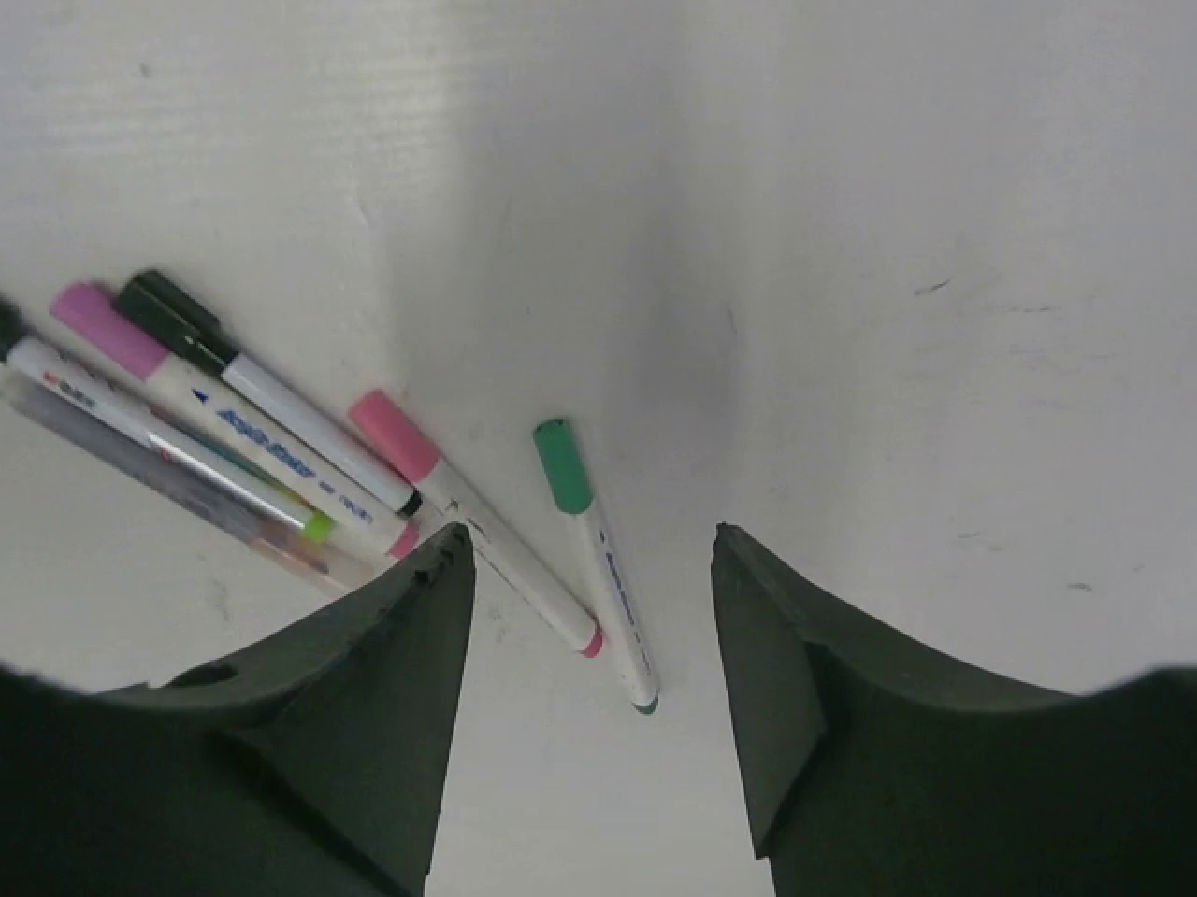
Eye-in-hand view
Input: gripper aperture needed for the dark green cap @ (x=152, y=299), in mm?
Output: 15 millimeters.
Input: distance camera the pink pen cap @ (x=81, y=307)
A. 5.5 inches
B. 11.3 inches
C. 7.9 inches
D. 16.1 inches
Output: C.
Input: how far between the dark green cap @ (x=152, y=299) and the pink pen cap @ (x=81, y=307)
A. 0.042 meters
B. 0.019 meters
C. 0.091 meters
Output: B.
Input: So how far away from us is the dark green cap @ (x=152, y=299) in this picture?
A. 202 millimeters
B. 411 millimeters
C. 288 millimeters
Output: A.
